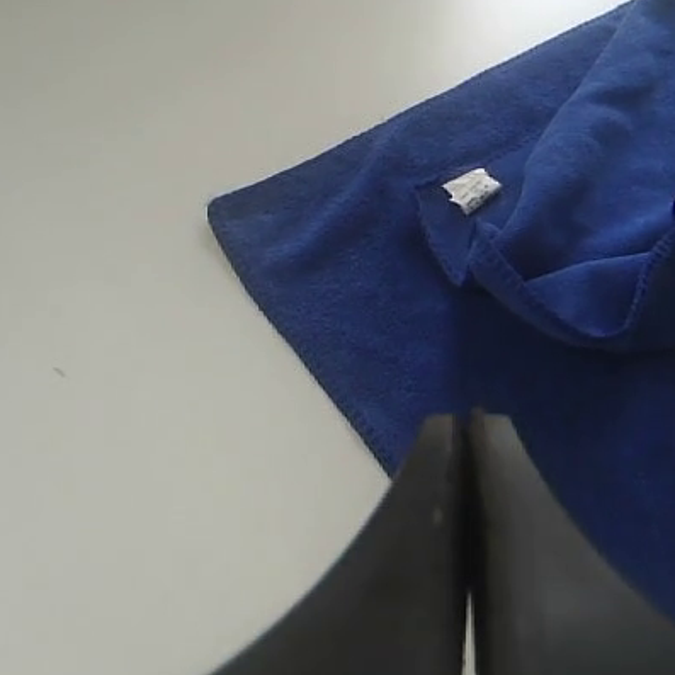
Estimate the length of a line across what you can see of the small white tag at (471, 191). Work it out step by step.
True span: about 2.5 cm
Edges: (451, 202), (494, 180)
Apparent span = sqrt((494 - 451)^2 + (202 - 180)^2) = 48 px
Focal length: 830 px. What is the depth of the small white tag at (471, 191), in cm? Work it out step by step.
Distance = focal length * true span / apparent span = 830 * 2.5 / 48 = 43.2 cm
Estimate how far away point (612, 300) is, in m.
0.376
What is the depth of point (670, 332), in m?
0.371
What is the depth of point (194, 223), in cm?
40.6
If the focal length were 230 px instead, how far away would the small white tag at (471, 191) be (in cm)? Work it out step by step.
Distance = focal length * true span / apparent span = 230 * 2.5 / 48 = 12.0 cm
